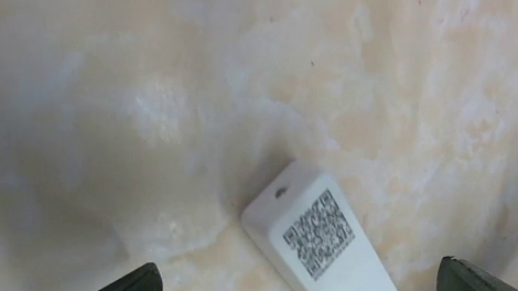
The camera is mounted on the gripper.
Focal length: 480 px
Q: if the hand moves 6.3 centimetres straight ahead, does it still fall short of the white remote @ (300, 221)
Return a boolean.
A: False
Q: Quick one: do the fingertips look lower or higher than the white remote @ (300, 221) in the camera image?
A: Lower
